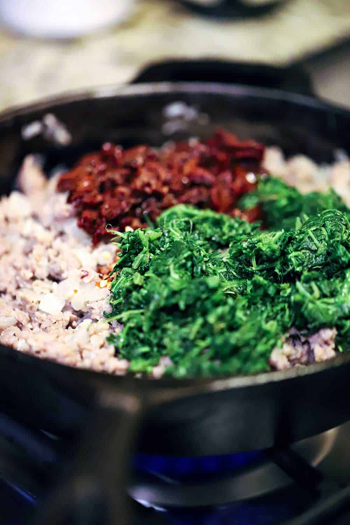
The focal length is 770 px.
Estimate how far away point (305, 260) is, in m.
0.37
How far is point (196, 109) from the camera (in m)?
0.52
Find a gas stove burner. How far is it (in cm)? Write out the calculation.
Position in the image: (227, 474)
Edges: (128, 490), (328, 452)
Size in pixels = sqrt((328 - 128)^2 + (490 - 452)^2) = 204 px
True size: about 9.5 cm
Depth = focal length * true size / size in pixels = 770 * 9.5 / 204 = 35.9 cm
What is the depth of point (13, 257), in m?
0.42
